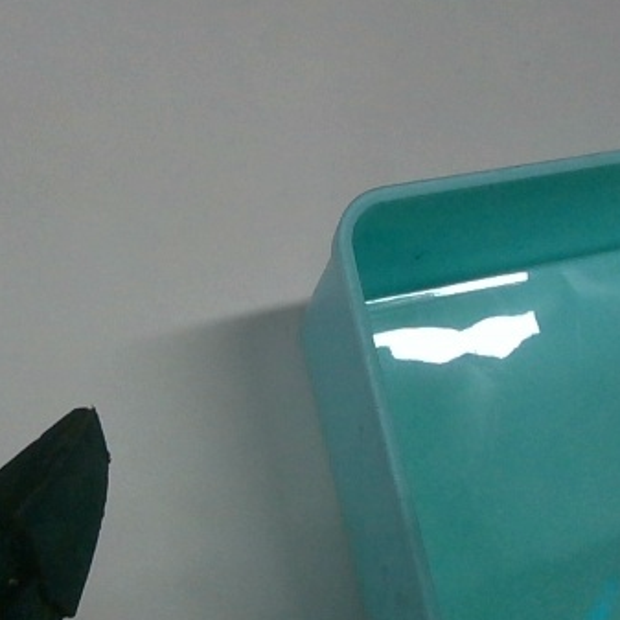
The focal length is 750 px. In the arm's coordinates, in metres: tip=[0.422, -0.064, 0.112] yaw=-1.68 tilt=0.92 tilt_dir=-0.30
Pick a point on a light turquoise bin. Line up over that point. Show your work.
Light turquoise bin: pixel (538, 335)
Where the gripper would land: (266, 519)
Offset right in the image ≈ 0.110 m
Offset up in the image ≈ 0.069 m
Image right, in the arm's axes = (cos(yaw), sin(yaw)) = (cos(-1.68), sin(-1.68)) = (-0.109, -0.994)
Image up, in the arm's axes = (-sin(yaw), cos(yaw)) = (0.994, -0.109)
Move = offset right × image right + offset up × image up = 0.110 × (-0.109, -0.994) + 0.069 × (0.994, -0.109) = (0.057, -0.117) m
Goal = tip + move = (0.422, -0.064) + (0.057, -0.117) = (0.479, -0.181) m
Distance to move = √(0.057² + (-0.117)²) = 0.130 m
Lined up already (within 0.02 m)? 0.130 ≥ 0.02, so no
